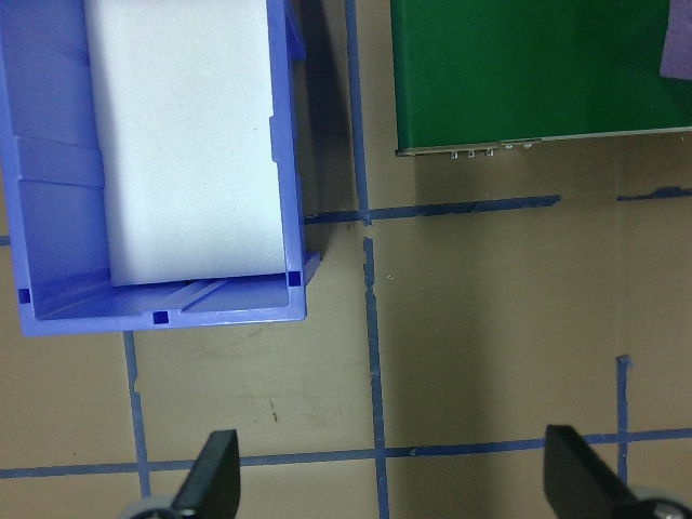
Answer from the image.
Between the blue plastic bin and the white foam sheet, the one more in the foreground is the blue plastic bin.
